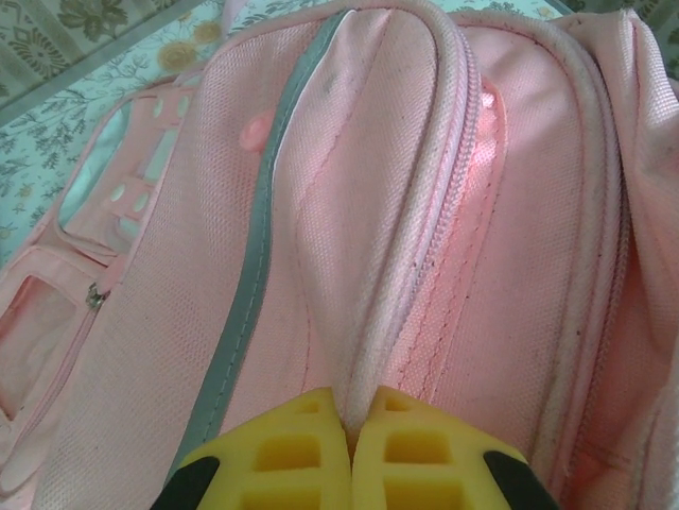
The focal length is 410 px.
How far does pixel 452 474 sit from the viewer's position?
5.8cm

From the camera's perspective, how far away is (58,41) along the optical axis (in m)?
0.41

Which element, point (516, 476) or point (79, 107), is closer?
point (516, 476)

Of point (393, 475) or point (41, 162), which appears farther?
point (41, 162)

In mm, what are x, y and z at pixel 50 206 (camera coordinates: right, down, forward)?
(-267, -45, 373)

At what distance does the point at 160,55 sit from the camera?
41.9cm

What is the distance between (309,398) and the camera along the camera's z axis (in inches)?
3.30

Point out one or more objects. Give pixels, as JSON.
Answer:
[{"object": "student bag", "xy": [318, 213]}]

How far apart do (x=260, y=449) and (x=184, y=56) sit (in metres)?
0.45

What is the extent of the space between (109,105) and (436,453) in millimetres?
453

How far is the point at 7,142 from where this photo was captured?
1.287 feet

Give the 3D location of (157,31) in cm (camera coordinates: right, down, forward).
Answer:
(-19.5, -23.5, 42.9)

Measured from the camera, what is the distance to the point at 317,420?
74 millimetres

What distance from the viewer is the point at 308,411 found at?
7.8cm

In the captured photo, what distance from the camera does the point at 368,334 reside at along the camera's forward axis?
0.254 ft

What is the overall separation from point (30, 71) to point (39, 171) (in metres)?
0.12

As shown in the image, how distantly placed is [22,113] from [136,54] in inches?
4.89
